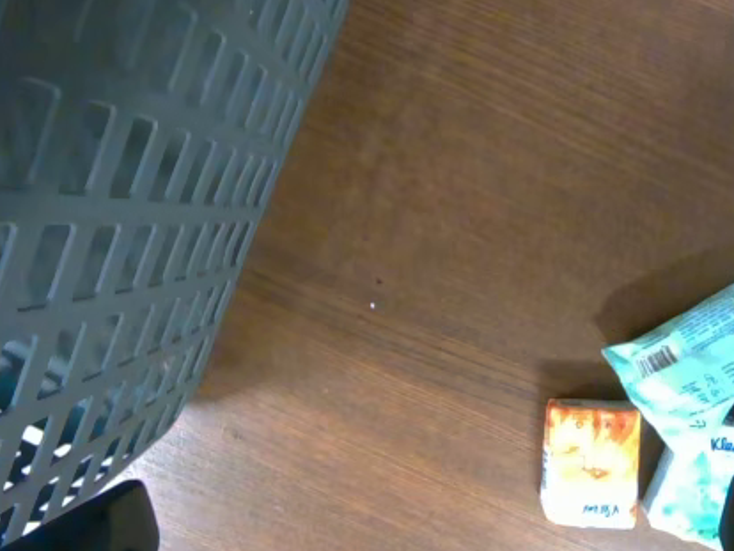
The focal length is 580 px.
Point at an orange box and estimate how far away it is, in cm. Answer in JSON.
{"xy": [593, 429], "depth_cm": 34.3}
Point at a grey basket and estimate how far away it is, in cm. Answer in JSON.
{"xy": [89, 107], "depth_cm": 16.4}
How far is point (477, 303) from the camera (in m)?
0.369
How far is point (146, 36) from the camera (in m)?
0.170
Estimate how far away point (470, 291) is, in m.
0.368
